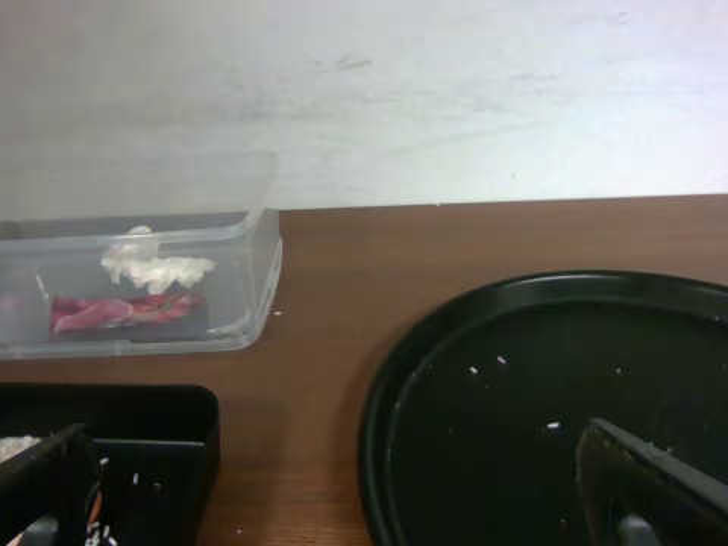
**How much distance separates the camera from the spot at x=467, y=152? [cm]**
58.6

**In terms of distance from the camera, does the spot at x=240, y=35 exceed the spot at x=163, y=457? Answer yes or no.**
Yes

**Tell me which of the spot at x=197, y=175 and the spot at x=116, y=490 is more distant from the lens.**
spot at x=197, y=175

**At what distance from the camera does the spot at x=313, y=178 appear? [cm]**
60.7

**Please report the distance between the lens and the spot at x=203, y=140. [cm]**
58.5

